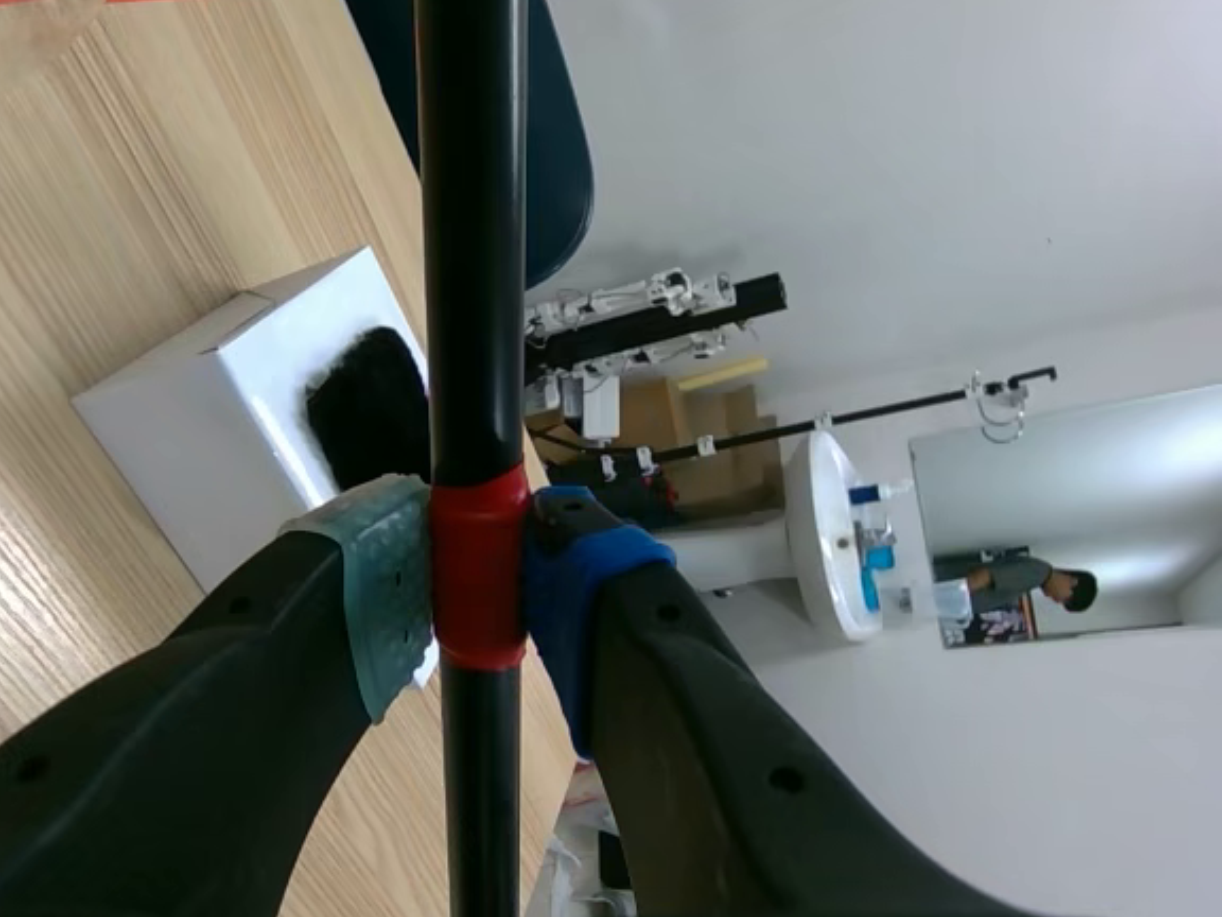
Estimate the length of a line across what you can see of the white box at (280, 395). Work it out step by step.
True span ≈ 13.0 cm
Edge pixels: (139, 495), (399, 312)
Span in pixels = √((399 - 139)² + (495 - 312)²) = 318 px
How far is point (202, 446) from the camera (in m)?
0.294
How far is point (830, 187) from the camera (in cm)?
169.5
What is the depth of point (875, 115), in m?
1.510
